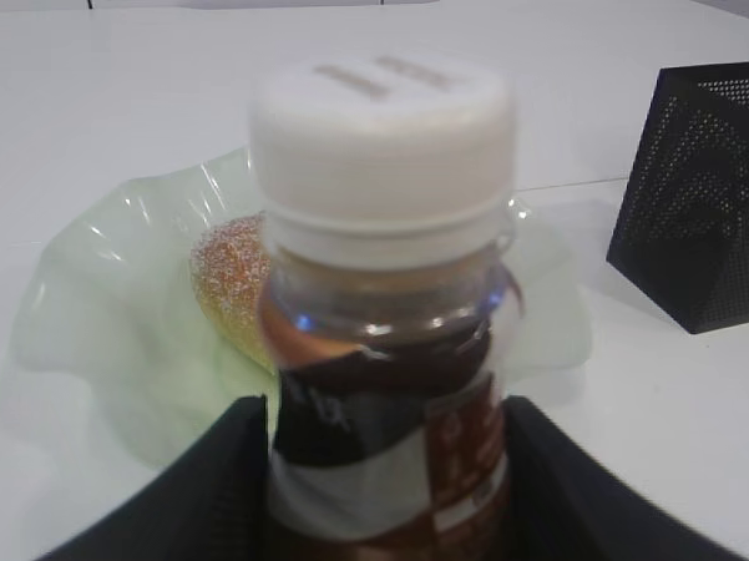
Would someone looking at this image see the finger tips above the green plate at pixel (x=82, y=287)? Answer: No.
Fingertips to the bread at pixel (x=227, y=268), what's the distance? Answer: 0.14m.
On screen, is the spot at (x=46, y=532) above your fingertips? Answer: No.
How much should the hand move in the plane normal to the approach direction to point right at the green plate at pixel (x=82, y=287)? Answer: 0.12m to the left, 0.02m down.
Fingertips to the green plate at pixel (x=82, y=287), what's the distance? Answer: 0.18m.
